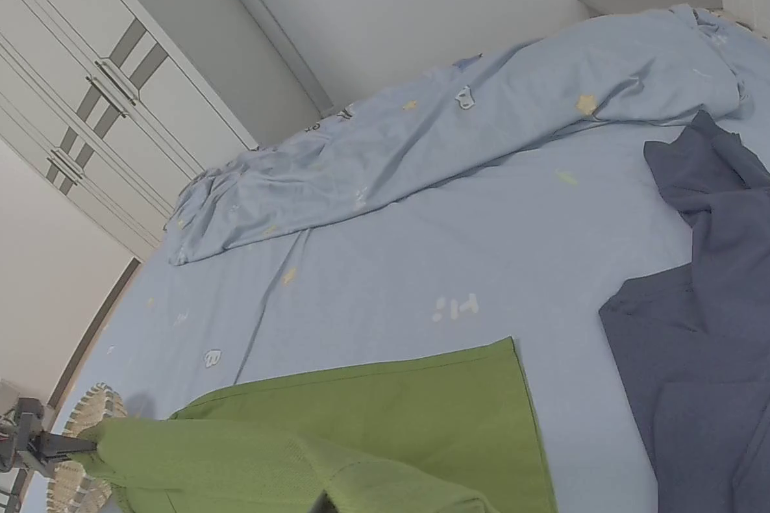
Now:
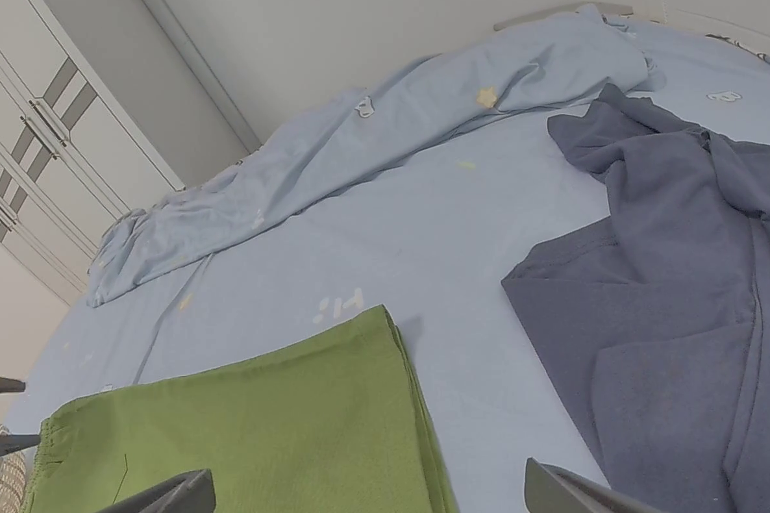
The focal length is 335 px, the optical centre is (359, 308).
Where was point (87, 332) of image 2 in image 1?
[173, 291]
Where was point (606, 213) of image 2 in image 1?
[687, 259]
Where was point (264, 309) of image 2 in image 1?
[380, 298]
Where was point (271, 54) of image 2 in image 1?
[342, 11]
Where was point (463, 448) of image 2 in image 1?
[559, 441]
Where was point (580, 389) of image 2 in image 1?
[646, 409]
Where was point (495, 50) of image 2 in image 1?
[596, 53]
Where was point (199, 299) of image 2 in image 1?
[305, 277]
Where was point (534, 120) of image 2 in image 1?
[630, 136]
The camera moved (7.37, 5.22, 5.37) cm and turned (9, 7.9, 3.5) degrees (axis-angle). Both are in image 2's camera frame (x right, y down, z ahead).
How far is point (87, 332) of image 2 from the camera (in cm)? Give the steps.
Match in image 1: (173, 291)
Lens distortion: too large to triangulate
Estimated depth ≈ 68.8 cm
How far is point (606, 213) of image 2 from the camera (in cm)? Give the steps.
Match in image 1: (687, 259)
Lens distortion: too large to triangulate
Estimated depth ≈ 22.9 cm
